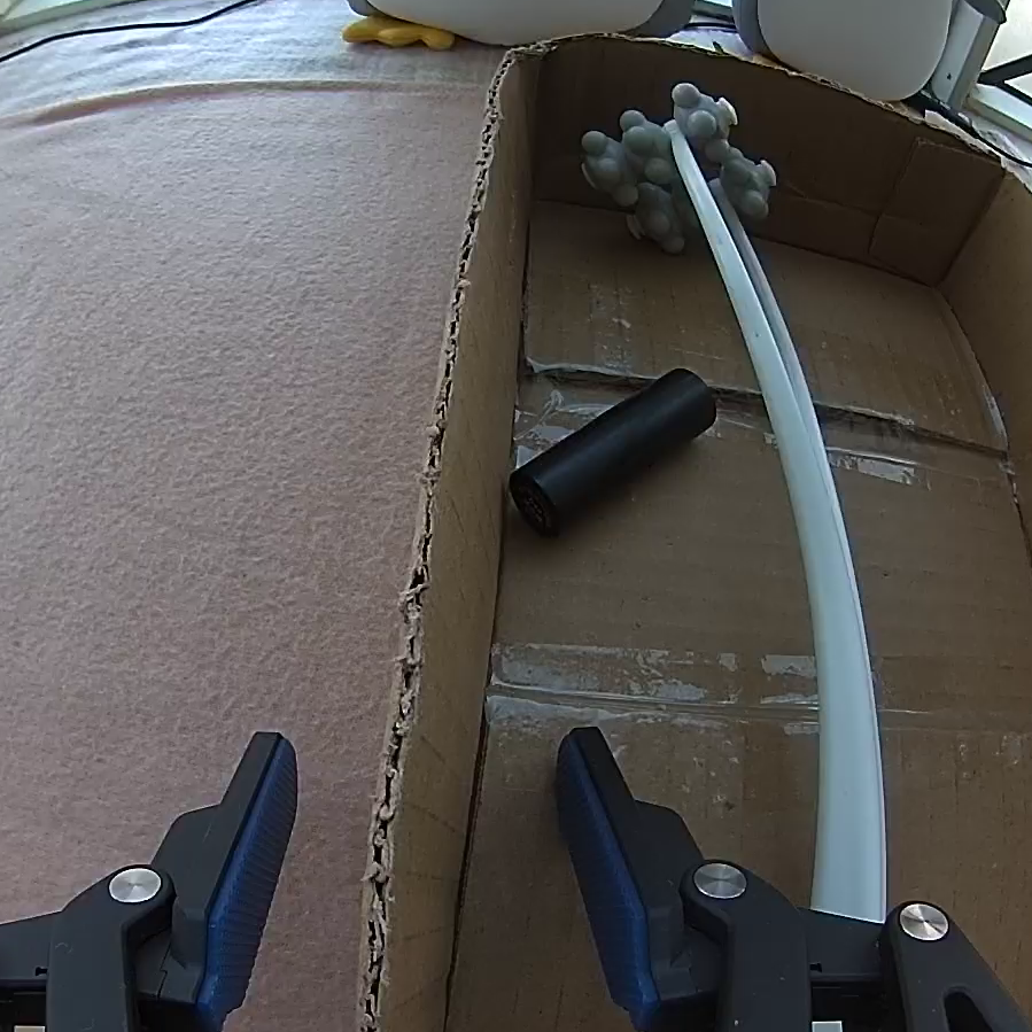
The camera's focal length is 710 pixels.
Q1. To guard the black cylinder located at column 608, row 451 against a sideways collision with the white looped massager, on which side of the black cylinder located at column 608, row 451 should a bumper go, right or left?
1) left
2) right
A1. 2

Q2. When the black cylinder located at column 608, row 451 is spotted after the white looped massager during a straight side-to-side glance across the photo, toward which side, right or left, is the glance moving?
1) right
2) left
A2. 2

